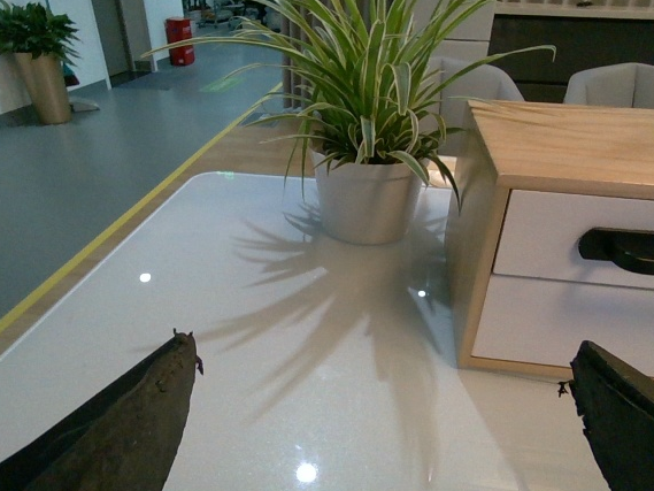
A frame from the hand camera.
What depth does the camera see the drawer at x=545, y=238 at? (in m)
The camera is 0.373m from the drawer at x=545, y=238.
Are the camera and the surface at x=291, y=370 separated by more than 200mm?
Yes.
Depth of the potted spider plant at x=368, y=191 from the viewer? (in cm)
The potted spider plant at x=368, y=191 sits about 61.7cm away.
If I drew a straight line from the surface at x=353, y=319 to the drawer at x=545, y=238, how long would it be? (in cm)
It's about 23.7cm.
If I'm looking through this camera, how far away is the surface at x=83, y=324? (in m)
It's 0.526m away.
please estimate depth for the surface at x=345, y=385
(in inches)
Somewhere near 17.5in.
